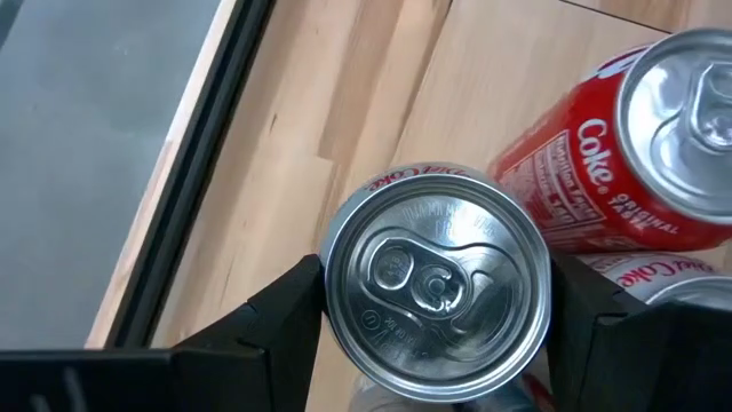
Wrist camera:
| more remote of pixel (327, 30) and pixel (710, 104) | pixel (327, 30) |
| far object pixel (445, 230) vs pixel (269, 278) | pixel (269, 278) |
| range to pixel (488, 37) | 0.231 meters |
| direct distance pixel (651, 279)–pixel (269, 278) | 0.217 meters |
| spatial distance pixel (488, 37) to pixel (445, 230) | 0.189 meters |
| measured distance pixel (327, 30) to pixel (710, 104) | 0.251 meters |
| pixel (490, 294) distance from viewpoint | 0.088 meters |
